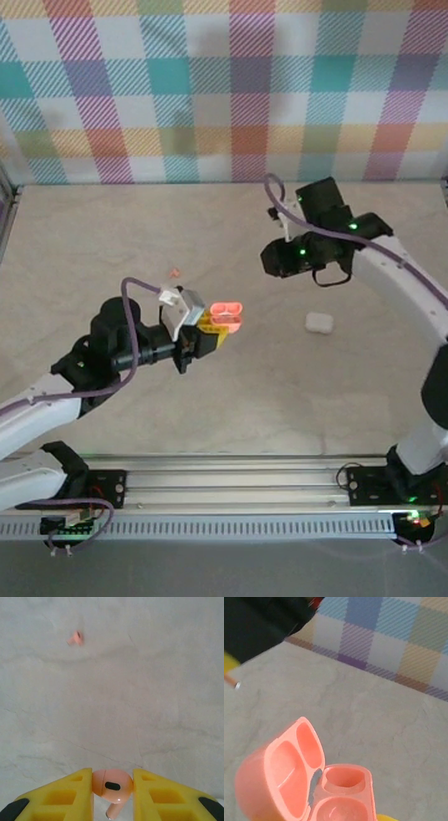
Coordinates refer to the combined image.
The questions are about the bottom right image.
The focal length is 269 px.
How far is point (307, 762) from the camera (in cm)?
9.9
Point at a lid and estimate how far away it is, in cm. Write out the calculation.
Pixel: (281, 779)
Endpoints: (261, 747), (309, 812)
Apparent size = √((309 − 261)² + (812 − 747)²) = 81 px
True size ≈ 2.2 cm
Depth = focal length × true size ÷ apparent size = 269 × 2.2 ÷ 81 = 7.3 cm
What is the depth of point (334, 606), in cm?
70.5
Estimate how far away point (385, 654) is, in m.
0.71
